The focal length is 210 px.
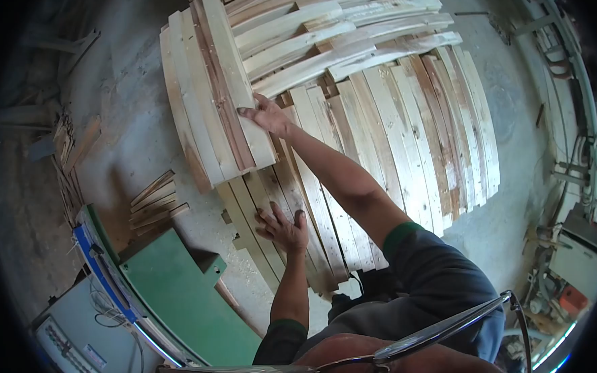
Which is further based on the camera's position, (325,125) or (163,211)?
(163,211)

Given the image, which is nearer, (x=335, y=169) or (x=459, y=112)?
(x=335, y=169)

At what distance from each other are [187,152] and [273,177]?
266 millimetres

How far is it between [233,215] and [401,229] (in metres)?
0.518

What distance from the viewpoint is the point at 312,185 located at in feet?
1.971

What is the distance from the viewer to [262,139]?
1.630 ft

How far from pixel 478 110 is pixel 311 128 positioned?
0.653m

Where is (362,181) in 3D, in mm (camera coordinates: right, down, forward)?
(114, -9, 358)

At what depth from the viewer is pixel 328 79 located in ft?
1.905

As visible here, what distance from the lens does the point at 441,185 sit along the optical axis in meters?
0.586

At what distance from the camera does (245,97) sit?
474mm

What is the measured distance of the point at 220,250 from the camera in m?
1.401

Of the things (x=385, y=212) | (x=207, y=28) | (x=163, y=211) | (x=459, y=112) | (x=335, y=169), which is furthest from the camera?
(x=163, y=211)

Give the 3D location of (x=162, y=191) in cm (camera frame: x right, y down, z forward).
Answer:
(-104.8, 5.2, 133.9)

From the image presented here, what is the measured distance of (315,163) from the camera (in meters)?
0.414

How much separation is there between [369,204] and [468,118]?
588mm

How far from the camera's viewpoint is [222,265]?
1359mm

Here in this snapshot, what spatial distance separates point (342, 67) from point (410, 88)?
0.744 ft

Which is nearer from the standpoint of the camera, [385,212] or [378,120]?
[385,212]

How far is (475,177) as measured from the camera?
0.572 meters

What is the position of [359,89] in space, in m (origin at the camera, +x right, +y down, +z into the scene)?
(0.178, -0.282, 0.536)

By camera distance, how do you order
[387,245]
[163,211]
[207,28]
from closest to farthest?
[387,245] < [207,28] < [163,211]

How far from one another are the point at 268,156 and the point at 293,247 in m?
0.276
